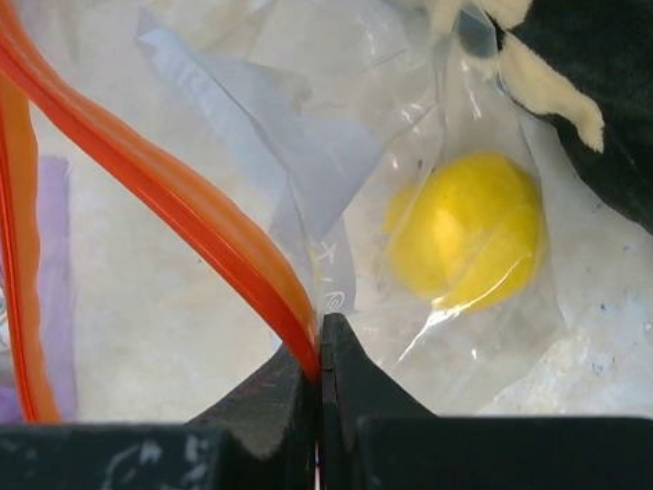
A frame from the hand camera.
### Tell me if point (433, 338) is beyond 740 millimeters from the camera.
no

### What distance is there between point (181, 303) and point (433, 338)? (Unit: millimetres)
The segment joining point (181, 303) and point (433, 338) has a length of 161 millimeters.

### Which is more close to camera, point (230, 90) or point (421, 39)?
Comparing how far point (230, 90) and point (421, 39) are from the camera, the nearer is point (421, 39).

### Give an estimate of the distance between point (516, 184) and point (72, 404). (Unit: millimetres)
Straight-line distance, point (516, 184) to point (72, 404): 316 millimeters.

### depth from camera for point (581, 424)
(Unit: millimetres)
The distance between the lens and point (581, 424) is 34 millimeters.

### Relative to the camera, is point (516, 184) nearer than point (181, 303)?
yes

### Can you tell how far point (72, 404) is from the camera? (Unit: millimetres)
Point (72, 404) sits 363 millimeters from the camera.

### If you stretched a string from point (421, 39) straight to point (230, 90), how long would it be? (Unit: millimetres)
Straight-line distance, point (421, 39) to point (230, 90): 131 millimeters.

